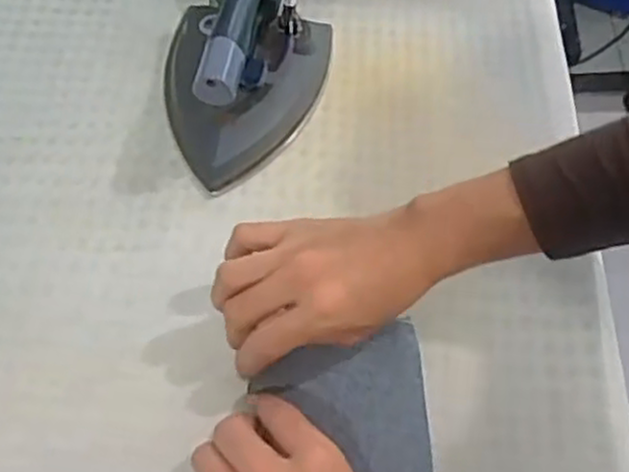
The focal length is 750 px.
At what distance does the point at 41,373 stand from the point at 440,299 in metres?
0.287

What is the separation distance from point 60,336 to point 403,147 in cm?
31.0

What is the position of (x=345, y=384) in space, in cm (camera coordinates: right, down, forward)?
(2.2, 10.3, 52.6)

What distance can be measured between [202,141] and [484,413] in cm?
30.0

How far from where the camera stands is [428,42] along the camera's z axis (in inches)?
27.15

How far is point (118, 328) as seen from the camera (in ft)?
1.779

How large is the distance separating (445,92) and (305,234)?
242mm

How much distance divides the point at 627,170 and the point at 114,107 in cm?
42.0

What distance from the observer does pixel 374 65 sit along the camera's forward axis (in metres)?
0.673

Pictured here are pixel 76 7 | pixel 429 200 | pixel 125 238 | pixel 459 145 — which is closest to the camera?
pixel 429 200

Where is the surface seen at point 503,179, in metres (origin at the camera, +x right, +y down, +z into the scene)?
(0.126, -0.037, 0.492)

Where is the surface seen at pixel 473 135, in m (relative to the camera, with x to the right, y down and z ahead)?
(0.139, -0.088, 0.644)

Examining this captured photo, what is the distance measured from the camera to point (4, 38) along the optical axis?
678 mm

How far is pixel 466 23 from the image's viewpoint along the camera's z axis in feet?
2.290

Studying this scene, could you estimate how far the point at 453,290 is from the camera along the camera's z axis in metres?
0.559

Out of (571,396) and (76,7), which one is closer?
(571,396)

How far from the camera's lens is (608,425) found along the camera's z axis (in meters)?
0.511

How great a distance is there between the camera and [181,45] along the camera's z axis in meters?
0.647

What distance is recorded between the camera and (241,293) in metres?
0.483

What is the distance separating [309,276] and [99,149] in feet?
0.827

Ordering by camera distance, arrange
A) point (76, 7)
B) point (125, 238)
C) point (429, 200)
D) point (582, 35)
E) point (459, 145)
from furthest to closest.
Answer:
point (582, 35) → point (76, 7) → point (459, 145) → point (125, 238) → point (429, 200)

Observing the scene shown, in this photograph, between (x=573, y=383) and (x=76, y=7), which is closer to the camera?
(x=573, y=383)

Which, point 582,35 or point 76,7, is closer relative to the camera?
point 76,7
